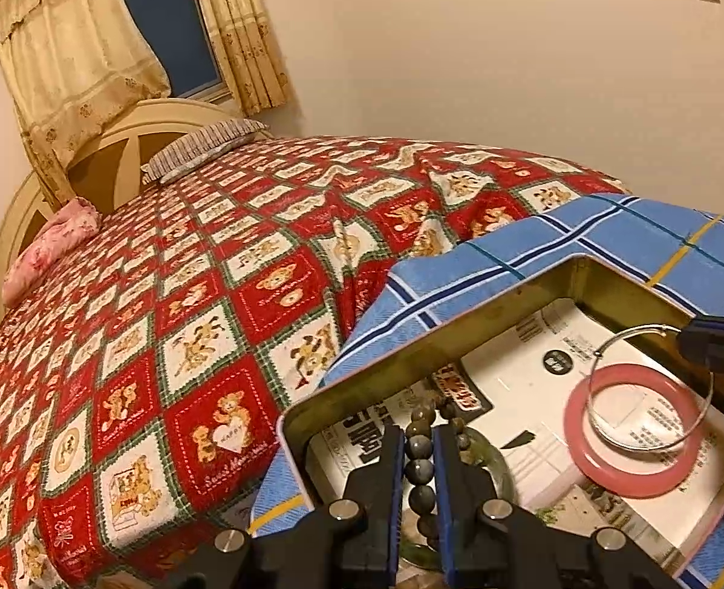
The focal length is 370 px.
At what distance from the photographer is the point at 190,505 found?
0.213m

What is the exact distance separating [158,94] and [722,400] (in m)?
2.299

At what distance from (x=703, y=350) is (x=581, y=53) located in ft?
4.389

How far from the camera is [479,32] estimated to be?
122.3 centimetres

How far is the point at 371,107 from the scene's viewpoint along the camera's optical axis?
2120 millimetres

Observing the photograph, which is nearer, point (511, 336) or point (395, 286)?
point (511, 336)

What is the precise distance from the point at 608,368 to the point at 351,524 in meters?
0.177

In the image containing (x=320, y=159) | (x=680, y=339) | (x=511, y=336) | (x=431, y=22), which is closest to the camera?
(x=680, y=339)

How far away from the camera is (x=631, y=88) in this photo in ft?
2.777

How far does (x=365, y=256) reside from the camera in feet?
1.113

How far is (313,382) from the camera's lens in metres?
0.261

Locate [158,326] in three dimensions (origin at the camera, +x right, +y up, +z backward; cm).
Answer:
(-22.5, -2.8, -36.3)

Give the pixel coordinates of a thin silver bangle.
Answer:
(650, 387)

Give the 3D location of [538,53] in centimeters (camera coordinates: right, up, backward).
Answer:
(60.9, 94.0, -107.3)

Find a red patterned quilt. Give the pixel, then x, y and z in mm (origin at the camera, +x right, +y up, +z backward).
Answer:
[169,318], at (-213, -20, -370)

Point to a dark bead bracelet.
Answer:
(418,463)

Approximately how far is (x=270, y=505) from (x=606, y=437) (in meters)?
0.176

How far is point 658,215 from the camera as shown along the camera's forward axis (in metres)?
0.261

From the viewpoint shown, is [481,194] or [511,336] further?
[481,194]

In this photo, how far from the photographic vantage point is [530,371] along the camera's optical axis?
19.1 centimetres

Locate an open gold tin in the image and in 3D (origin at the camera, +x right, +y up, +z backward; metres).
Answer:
(538, 287), at (0.100, 0.006, -0.196)

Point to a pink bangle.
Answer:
(632, 478)
